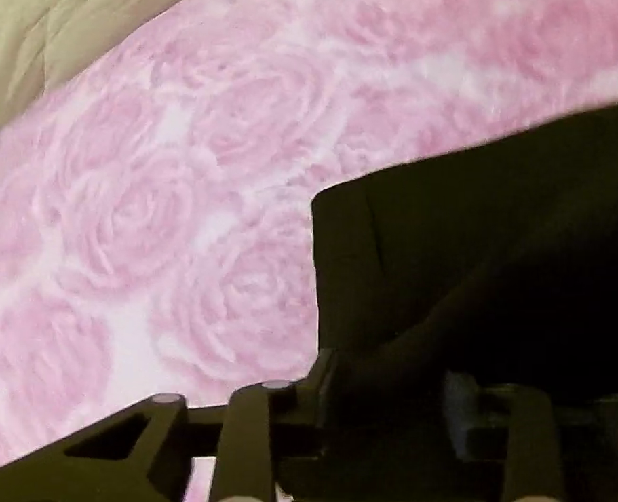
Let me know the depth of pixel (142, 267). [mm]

336 millimetres

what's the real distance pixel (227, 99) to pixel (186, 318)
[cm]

17.4 centimetres

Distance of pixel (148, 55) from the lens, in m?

0.453 metres

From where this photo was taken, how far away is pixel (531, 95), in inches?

11.2 inches

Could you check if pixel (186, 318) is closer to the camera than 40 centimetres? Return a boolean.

true

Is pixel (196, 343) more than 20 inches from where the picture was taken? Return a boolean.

false

